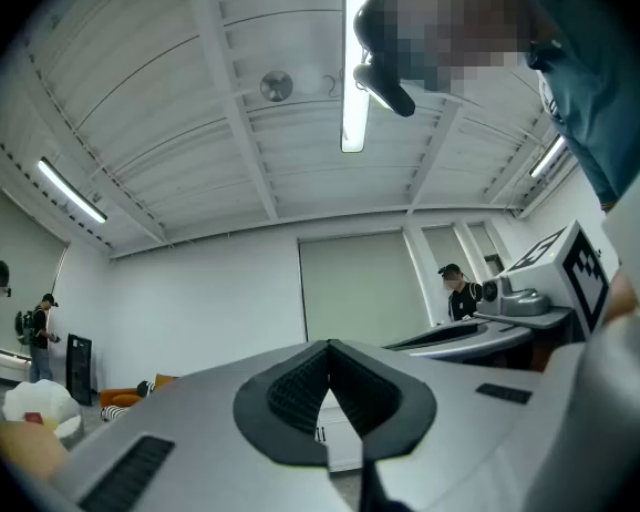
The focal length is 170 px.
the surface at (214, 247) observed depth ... 188.8 cm
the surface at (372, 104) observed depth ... 97.9 cm
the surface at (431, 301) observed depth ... 153.2 cm
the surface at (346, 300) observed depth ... 171.4 cm
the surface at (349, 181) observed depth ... 166.6 cm
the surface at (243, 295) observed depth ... 161.1 cm
